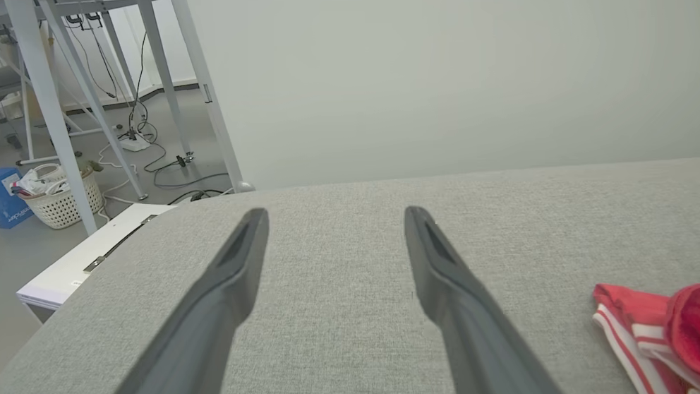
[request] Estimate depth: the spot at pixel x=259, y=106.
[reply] 64.0 centimeters
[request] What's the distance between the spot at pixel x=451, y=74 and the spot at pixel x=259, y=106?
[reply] 34.5 centimeters
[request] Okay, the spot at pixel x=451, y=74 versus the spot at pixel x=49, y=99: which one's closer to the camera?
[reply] the spot at pixel x=451, y=74
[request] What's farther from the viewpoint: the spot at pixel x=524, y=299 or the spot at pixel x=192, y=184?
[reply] the spot at pixel x=192, y=184
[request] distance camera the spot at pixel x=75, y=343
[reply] 26.9 centimeters
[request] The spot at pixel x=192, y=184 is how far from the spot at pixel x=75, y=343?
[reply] 116.6 centimeters
